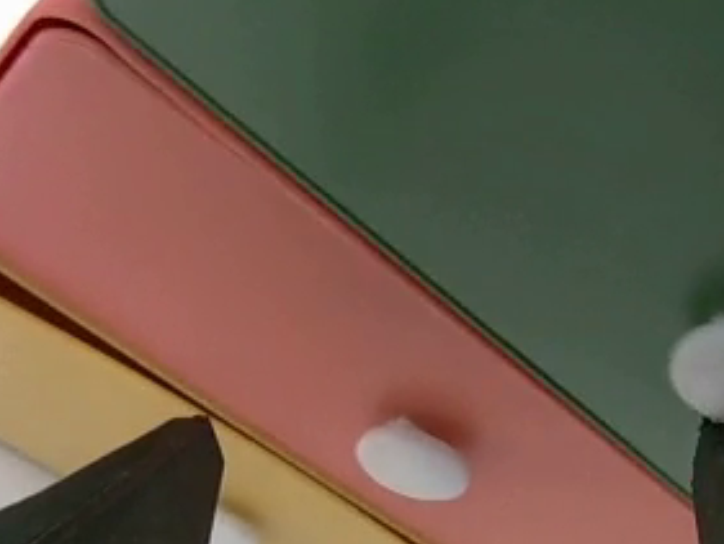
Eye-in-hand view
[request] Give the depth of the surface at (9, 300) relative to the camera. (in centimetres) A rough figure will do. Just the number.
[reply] 19
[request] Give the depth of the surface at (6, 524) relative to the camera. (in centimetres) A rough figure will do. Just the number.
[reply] 10
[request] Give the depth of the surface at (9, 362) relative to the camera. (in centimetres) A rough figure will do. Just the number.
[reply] 21
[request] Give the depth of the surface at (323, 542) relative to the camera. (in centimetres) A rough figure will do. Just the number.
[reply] 23
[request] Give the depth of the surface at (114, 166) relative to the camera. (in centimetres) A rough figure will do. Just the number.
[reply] 14
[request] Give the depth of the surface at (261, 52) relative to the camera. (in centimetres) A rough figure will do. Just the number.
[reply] 12
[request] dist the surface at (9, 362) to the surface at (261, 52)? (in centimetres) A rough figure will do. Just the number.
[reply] 12
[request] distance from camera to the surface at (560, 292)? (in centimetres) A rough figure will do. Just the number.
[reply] 13
